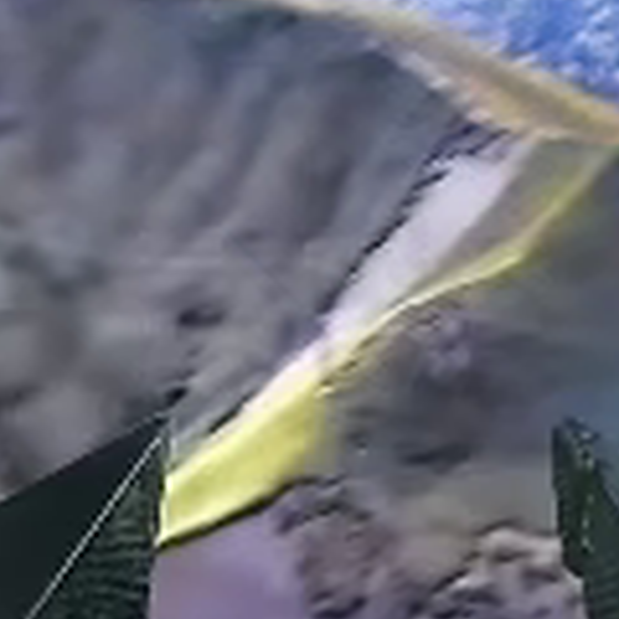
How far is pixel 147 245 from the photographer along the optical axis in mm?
477

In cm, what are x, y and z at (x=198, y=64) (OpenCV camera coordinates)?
(-4.4, -9.7, 48.6)

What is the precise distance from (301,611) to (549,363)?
0.144m

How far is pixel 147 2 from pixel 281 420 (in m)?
0.171

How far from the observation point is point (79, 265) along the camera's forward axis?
0.466 metres

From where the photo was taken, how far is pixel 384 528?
0.489 metres

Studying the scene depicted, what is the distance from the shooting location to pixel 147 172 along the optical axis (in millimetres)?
478

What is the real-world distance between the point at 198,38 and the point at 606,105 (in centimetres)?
18.4

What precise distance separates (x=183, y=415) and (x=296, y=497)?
55 millimetres

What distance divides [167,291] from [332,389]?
2.98 inches

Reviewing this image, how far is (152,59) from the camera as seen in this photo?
1.572ft

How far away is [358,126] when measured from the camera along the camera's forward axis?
50.6 centimetres

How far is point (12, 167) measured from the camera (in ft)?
1.507

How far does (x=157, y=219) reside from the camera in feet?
1.573

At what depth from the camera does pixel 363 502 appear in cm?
48.9

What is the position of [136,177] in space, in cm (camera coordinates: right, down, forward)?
(-6.6, -5.1, 47.7)

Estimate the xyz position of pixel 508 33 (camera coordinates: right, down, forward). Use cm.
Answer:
(8.7, -12.1, 53.5)

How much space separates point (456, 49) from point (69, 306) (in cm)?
19.7
